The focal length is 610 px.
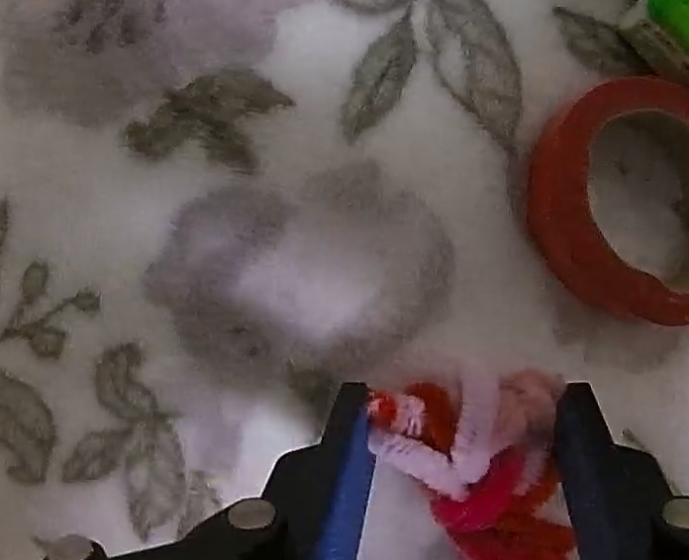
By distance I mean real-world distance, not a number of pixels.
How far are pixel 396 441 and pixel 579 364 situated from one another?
0.050 meters

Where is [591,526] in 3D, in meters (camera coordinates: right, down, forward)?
(0.037, 0.039, 0.084)

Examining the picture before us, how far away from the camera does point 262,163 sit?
0.417 feet

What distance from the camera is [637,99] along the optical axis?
0.382 ft

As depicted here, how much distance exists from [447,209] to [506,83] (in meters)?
0.032

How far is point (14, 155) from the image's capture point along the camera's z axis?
4.89 inches

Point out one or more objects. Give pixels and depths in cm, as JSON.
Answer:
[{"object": "grey-flowered fleece cloth", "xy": [87, 42], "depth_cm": 12.4}]

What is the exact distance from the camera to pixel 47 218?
0.411 ft

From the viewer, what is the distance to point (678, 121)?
0.119 metres

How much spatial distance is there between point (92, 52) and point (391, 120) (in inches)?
2.80

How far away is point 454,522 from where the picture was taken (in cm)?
11.3

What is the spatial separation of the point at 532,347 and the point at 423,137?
0.173ft

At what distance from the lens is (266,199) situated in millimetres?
127

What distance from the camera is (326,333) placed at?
12.9 centimetres

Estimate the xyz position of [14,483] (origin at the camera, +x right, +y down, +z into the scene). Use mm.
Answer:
(-82, 49, 127)
